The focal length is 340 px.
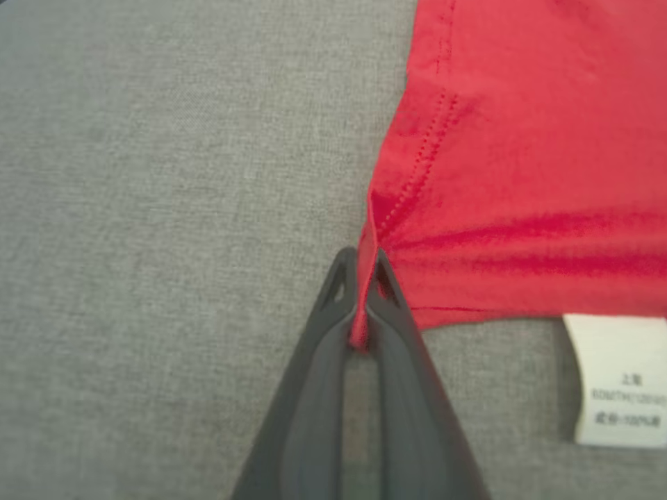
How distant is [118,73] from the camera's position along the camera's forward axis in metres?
0.150

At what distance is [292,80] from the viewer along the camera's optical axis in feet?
0.450

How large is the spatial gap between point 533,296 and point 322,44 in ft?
0.437

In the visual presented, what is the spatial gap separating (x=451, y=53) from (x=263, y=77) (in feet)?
0.264

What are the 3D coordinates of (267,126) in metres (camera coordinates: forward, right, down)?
(0.126, -0.025, -0.046)

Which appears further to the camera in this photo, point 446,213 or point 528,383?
point 446,213

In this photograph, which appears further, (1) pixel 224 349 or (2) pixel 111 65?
(2) pixel 111 65

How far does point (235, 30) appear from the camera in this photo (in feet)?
0.521

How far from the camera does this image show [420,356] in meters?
0.069

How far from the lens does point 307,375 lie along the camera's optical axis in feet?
0.219

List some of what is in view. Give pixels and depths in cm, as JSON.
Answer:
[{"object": "pinched red fabric", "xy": [360, 305], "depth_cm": 8.4}, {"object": "white care label", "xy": [622, 378], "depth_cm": 7.9}]

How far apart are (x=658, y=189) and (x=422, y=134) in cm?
8.3

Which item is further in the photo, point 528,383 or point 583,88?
point 583,88

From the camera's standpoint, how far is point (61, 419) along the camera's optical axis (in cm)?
9.2

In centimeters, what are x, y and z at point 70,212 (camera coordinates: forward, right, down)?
(11.7, -8.9, -1.3)

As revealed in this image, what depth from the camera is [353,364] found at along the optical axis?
3.55 inches

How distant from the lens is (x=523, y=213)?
0.347ft

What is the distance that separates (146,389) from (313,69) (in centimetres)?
12.9
